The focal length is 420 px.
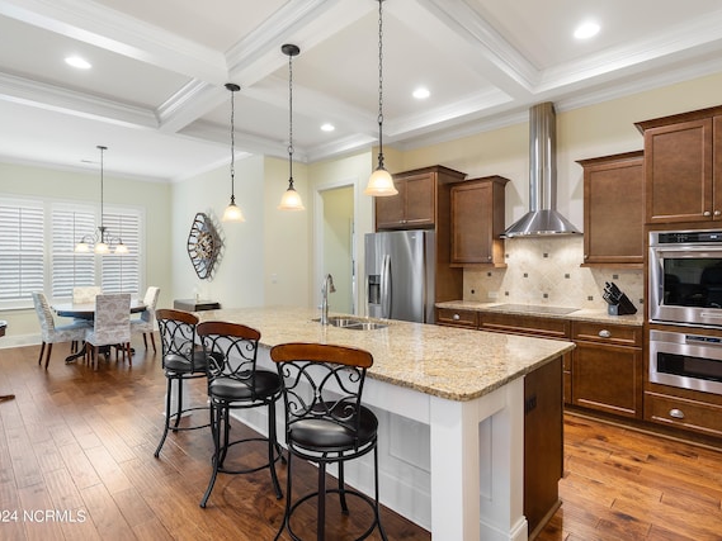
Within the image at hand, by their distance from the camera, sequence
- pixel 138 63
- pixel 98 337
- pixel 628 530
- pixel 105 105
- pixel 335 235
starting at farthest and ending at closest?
pixel 335 235
pixel 98 337
pixel 105 105
pixel 138 63
pixel 628 530

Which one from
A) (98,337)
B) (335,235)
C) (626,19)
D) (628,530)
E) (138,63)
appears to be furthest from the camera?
(335,235)

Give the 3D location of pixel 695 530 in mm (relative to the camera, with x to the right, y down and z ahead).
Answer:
(1668, 1294, 1998)

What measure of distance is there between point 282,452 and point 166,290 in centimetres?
629

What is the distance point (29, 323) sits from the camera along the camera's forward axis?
6795 millimetres

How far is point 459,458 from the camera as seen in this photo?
5.02ft

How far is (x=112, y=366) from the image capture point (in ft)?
18.0

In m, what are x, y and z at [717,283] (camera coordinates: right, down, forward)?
(2.47, 0.09, 2.77)

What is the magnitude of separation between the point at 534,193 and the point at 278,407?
3.04m

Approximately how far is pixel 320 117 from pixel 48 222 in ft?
17.5

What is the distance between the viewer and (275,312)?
12.3 ft

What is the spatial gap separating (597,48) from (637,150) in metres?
0.94

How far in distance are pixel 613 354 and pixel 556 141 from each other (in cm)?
209

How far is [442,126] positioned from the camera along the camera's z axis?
180 inches

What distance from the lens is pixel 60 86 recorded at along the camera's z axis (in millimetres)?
3977

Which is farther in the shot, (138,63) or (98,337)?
(98,337)

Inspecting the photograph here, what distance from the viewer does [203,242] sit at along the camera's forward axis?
7.03 meters

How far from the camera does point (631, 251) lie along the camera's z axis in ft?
11.1

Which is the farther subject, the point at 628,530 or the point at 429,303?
the point at 429,303

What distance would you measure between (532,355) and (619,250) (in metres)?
2.08

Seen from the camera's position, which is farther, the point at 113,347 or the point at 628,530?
the point at 113,347

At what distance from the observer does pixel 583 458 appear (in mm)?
2780

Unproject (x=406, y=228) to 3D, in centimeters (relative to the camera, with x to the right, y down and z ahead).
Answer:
(55, -50, 490)
